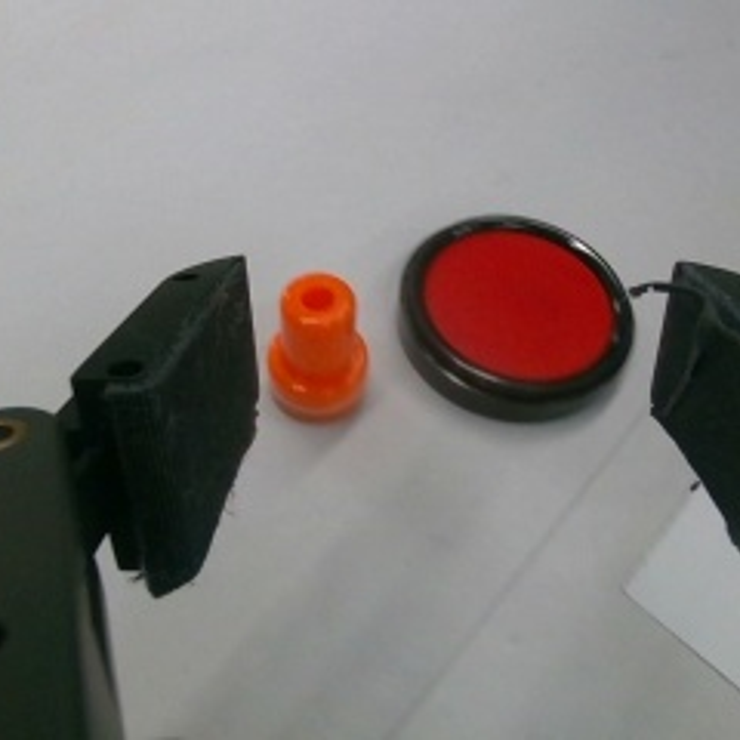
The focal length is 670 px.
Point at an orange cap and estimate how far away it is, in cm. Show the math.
Location: (319, 349)
Endpoints: (317, 275), (317, 417)
Size in the image = 417 − 275 = 142 px
Real size ≈ 3.6 cm
Distance = focal length × real size / size in the image = 670 × 3.6 / 142 = 17.0 cm
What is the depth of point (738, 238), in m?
0.239
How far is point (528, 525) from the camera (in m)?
0.166
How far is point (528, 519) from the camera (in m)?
0.166
